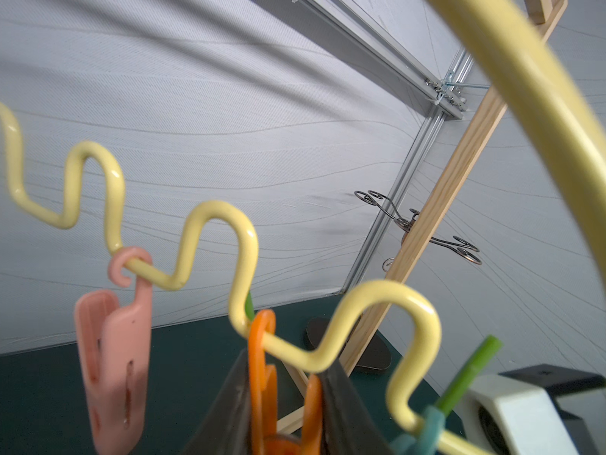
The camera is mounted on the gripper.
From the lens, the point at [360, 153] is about 58.9 cm away.
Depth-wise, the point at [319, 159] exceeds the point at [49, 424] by 22.2 cm.
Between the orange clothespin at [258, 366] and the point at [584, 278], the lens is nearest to the orange clothespin at [258, 366].
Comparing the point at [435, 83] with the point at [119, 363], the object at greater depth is the point at [435, 83].
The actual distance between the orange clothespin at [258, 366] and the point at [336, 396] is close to 2.4 cm.
